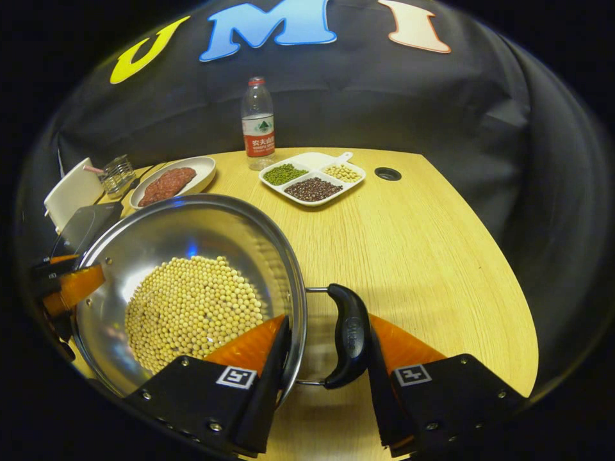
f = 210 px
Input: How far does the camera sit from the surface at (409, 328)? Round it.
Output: ~15 centimetres
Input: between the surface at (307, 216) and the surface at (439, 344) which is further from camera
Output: the surface at (307, 216)
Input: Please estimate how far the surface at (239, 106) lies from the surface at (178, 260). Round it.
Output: ~44 centimetres
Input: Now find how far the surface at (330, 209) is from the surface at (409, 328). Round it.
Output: ~20 centimetres
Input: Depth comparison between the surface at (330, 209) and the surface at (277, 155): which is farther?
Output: the surface at (277, 155)
